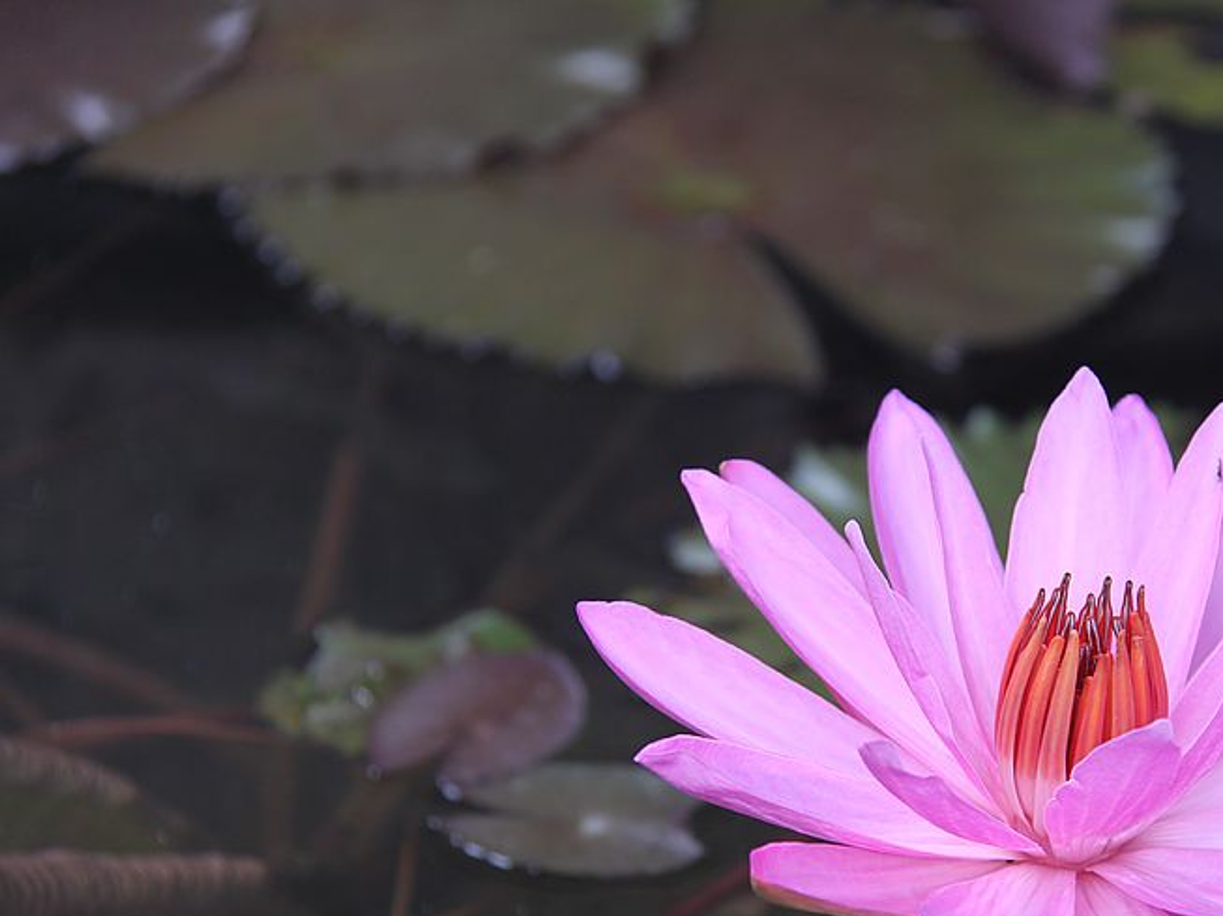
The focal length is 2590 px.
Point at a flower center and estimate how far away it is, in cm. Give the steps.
Pixel: (1074, 688)
Opposite edges: (1012, 793), (1132, 583)
Size in the image = √((1132 − 1012)² + (793 − 583)²) = 242 px
Physical size ≈ 3.6 cm
Depth = focal length × physical size / size in the image = 2590 × 3.6 / 242 = 38.5 cm
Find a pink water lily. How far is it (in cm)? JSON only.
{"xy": [1074, 699], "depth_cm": 38.7}
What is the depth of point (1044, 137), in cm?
69.1
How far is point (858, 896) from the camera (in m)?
0.38
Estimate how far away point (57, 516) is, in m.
0.58
